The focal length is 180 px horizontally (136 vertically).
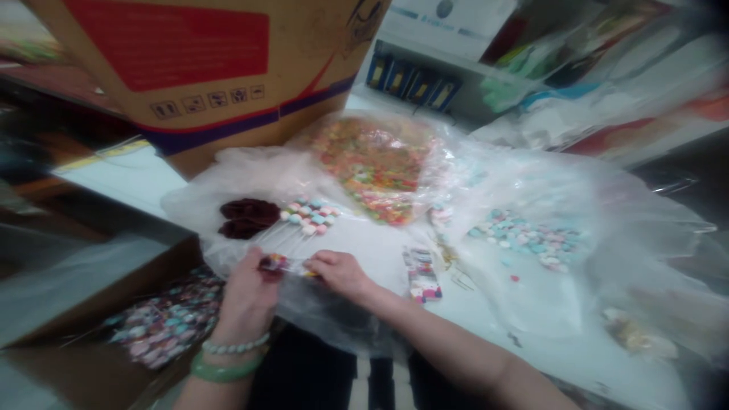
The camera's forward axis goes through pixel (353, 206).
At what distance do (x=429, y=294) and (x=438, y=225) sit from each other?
9.27 inches

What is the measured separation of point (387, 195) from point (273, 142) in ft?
1.248

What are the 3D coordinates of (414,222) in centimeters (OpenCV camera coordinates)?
(17.0, 5.8, 50.9)

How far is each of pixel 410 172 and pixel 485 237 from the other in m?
0.351

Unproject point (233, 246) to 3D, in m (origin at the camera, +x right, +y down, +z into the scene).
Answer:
(-0.233, 0.099, 0.350)

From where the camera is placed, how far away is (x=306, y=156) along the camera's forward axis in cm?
47.1

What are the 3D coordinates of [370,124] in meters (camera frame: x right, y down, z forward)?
(0.056, -0.371, 0.613)

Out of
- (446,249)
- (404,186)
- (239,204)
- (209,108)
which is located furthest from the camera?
(404,186)

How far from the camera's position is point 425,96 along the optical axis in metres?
1.071

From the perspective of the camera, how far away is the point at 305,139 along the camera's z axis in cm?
53.8

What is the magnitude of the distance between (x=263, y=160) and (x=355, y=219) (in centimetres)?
28.6

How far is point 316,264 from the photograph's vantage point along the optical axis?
282mm

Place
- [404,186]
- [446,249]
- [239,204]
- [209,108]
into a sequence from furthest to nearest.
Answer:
[404,186] > [446,249] > [239,204] > [209,108]

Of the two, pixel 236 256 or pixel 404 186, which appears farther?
pixel 404 186

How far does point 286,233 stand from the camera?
0.408m

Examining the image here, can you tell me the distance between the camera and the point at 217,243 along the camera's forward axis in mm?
358

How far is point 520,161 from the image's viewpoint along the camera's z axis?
55.5 centimetres

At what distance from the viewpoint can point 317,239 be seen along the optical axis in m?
0.404

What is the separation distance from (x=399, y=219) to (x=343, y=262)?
261 mm

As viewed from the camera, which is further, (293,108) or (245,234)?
(293,108)

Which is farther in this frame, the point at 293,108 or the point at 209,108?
the point at 293,108

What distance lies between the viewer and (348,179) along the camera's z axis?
1.755ft

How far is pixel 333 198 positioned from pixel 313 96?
1.251 ft
